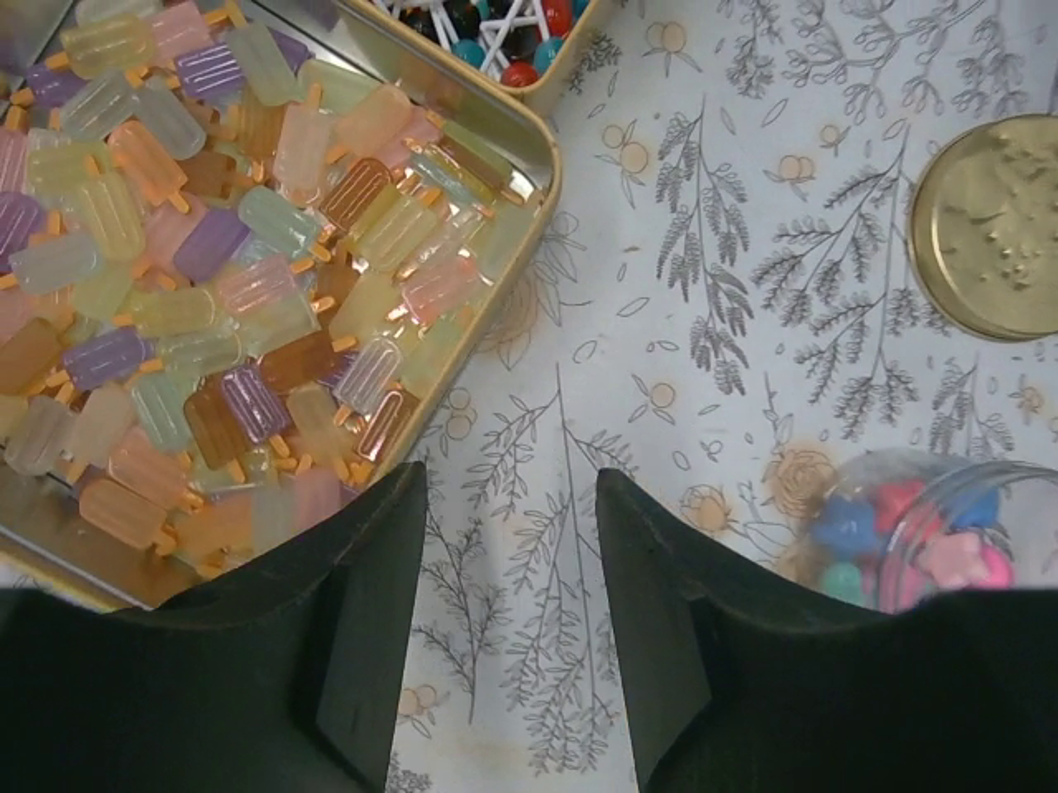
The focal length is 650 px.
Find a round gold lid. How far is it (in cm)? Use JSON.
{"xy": [982, 238], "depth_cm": 23.7}
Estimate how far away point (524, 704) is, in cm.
24.3
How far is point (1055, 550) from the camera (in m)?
0.254
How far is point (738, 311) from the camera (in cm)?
24.4
